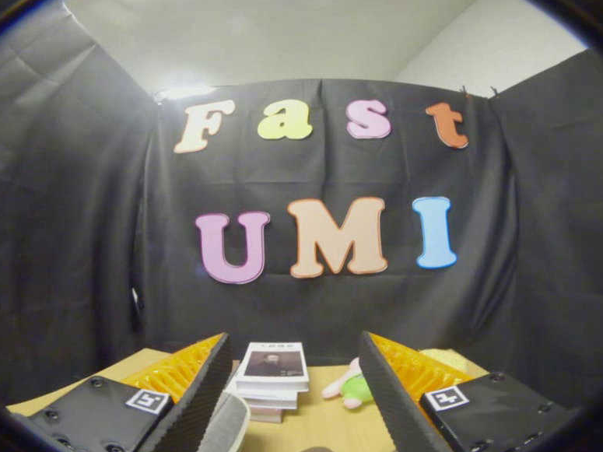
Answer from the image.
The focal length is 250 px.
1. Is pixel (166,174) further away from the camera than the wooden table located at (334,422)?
yes
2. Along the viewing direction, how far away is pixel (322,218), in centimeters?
97.5 centimeters
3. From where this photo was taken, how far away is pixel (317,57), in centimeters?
191.7 centimeters
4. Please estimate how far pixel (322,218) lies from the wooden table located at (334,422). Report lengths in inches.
30.9 inches
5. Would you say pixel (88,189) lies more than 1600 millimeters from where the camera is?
no
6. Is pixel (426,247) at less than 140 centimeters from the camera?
yes
